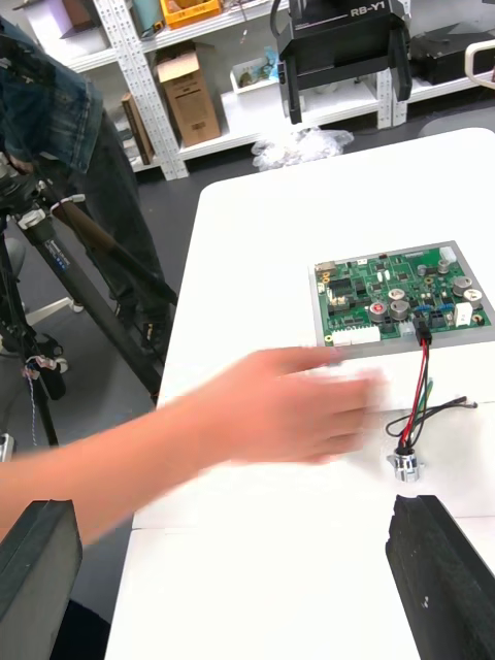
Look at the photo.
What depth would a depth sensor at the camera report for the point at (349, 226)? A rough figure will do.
84 cm

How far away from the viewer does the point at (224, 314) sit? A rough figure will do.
76 cm

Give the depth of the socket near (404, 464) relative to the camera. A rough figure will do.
47 cm

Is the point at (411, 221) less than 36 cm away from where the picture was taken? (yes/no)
no

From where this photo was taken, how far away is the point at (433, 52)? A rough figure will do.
234 cm

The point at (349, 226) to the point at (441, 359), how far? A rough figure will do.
37 cm

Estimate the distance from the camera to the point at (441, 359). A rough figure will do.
58 cm

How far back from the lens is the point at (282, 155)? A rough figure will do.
215 cm

